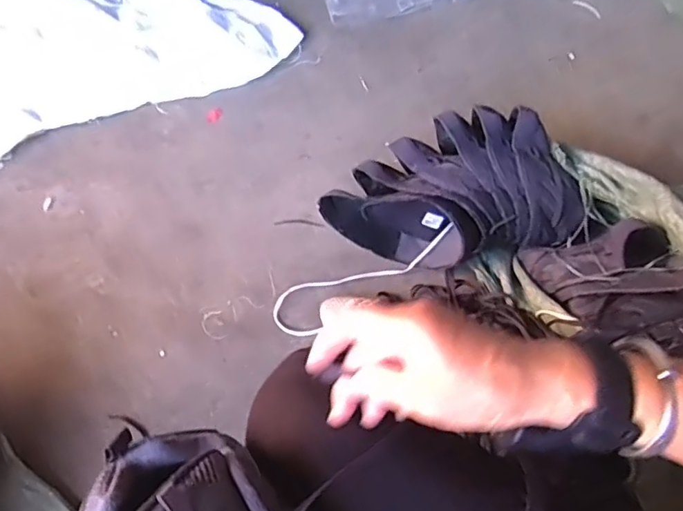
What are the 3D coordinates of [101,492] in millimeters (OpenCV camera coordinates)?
(-139, 138, 317)

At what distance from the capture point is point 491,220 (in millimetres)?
795

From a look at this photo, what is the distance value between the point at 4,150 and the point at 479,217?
0.829 meters

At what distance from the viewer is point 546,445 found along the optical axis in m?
0.318

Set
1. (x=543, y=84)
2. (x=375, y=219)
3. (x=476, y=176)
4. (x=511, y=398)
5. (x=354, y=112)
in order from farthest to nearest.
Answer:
(x=543, y=84) → (x=354, y=112) → (x=375, y=219) → (x=476, y=176) → (x=511, y=398)

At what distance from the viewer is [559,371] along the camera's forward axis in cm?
29.3

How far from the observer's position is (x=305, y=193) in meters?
0.942

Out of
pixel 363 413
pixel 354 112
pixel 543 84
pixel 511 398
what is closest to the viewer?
pixel 511 398

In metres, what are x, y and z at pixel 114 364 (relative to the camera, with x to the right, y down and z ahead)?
(-0.340, 0.163, 0.814)

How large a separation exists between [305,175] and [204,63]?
0.318 m

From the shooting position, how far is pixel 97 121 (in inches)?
39.54

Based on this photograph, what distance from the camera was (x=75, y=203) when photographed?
3.046 feet

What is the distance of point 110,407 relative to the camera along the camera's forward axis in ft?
2.594

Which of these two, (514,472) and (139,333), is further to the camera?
(139,333)

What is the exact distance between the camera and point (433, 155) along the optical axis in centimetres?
83.1

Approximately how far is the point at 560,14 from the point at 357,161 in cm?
61.1

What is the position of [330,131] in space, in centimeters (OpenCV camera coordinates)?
(-2.0, -23.2, 101.6)

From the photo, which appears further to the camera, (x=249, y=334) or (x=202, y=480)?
(x=249, y=334)

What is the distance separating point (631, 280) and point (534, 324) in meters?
0.136

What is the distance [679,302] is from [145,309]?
0.760 m

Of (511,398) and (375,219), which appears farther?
(375,219)

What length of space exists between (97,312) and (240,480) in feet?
2.028

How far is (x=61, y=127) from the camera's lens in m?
1.002
